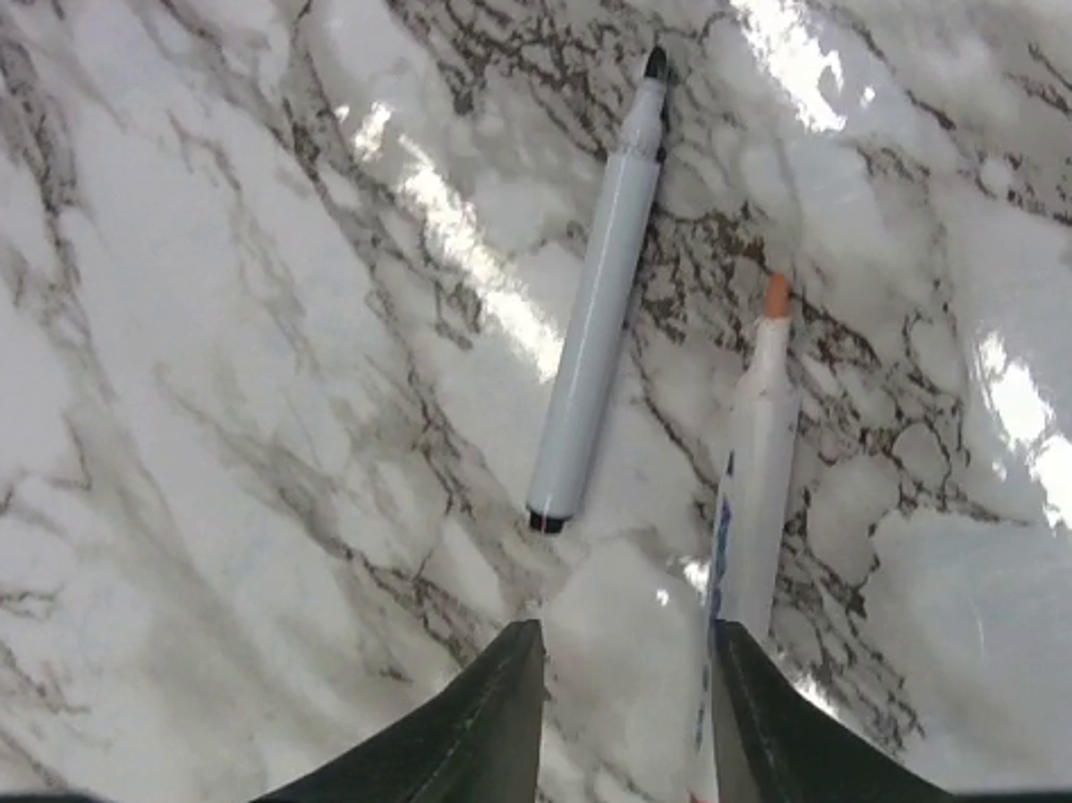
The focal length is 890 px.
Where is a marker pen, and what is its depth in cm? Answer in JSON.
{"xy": [619, 225], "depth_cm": 15.6}
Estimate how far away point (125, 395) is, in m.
0.194
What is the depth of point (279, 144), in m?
0.167
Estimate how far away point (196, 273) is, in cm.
18.0
